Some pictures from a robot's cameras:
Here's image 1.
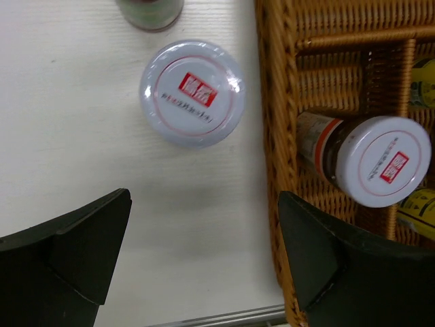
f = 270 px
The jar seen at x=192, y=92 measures six centimetres across.
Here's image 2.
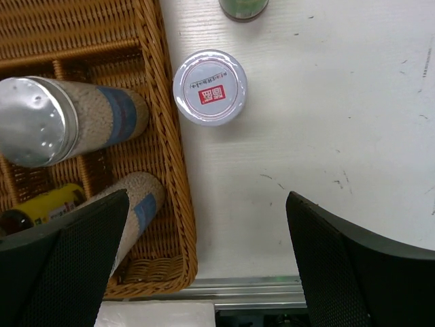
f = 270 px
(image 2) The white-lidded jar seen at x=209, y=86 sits twenty-one centimetres from the camera.
